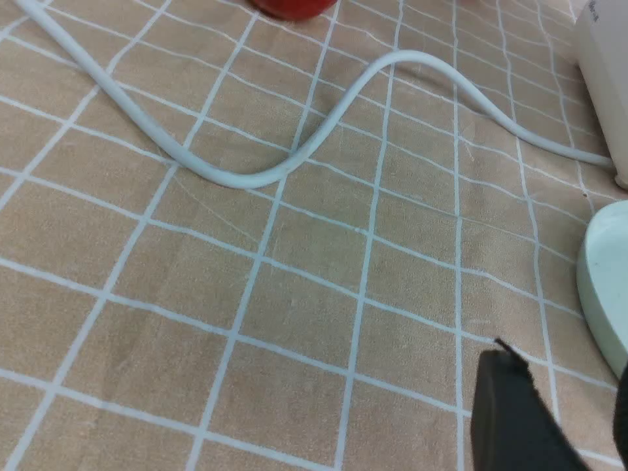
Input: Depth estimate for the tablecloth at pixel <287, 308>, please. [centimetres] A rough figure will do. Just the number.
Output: 24
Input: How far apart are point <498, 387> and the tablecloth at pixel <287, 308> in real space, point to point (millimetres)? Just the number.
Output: 148
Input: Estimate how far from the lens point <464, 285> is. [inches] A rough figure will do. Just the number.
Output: 11
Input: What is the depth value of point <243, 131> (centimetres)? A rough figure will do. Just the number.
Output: 30
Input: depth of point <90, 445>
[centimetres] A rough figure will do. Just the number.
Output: 18
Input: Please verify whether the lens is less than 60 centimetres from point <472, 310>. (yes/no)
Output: Yes
